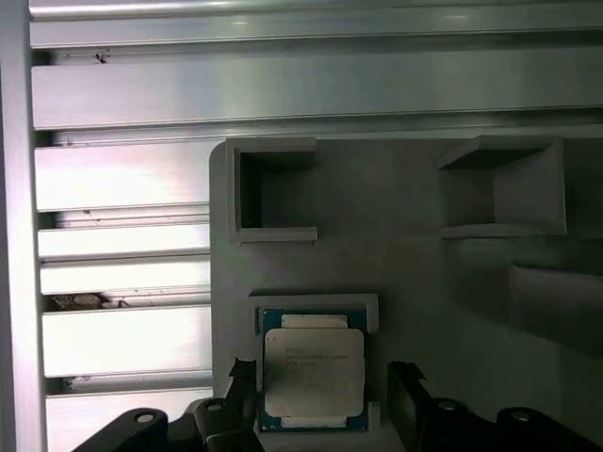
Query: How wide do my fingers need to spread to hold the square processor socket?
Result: 4.3 cm
